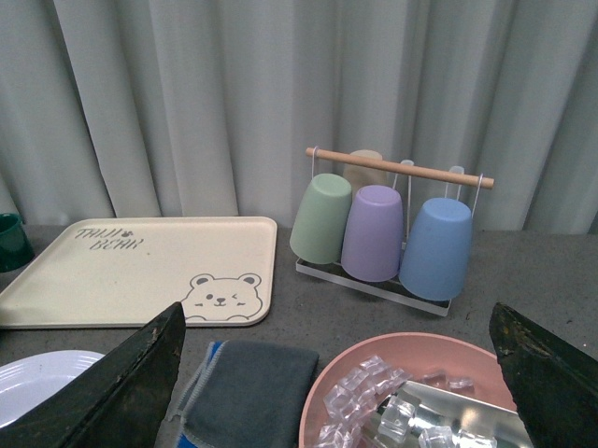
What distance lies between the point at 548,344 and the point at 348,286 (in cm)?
46.9

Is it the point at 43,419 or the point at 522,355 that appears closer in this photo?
the point at 43,419

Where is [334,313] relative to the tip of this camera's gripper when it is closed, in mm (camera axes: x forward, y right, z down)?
(402, 39, 92)

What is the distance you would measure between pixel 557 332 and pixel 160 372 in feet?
1.761

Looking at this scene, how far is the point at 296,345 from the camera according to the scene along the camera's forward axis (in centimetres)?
45.4

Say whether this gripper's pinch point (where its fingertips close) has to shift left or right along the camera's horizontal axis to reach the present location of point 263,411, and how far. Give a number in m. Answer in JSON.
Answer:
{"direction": "left", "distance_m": 0.042}

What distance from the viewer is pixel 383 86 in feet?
1.865

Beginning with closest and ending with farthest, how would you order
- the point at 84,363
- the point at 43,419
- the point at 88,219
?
the point at 43,419 < the point at 84,363 < the point at 88,219

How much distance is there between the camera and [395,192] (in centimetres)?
44.6

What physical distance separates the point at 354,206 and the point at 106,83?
1.360 feet

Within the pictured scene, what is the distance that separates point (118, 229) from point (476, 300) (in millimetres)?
619

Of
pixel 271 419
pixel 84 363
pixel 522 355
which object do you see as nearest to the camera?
pixel 522 355

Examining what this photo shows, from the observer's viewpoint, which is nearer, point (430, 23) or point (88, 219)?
point (430, 23)

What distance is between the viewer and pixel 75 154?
0.631 m

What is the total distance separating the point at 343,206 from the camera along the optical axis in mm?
463

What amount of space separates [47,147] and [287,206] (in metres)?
0.420

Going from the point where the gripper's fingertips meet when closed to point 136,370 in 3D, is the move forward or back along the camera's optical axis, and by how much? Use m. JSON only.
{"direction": "back", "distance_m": 0.026}

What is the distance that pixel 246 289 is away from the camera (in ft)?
1.778

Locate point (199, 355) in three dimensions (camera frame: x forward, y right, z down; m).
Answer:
(0.442, -0.119, 0.151)

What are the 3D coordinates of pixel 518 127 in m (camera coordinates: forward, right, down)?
(0.607, 0.360, -0.167)

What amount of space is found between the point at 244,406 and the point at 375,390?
0.132 metres

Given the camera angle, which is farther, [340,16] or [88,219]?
[88,219]

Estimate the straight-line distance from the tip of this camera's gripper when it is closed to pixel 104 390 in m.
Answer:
0.055

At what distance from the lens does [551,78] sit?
0.551 meters

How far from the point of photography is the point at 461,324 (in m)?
0.482

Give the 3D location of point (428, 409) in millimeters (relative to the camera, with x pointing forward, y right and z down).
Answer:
(296, 103, 145)

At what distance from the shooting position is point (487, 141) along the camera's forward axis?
0.649 meters
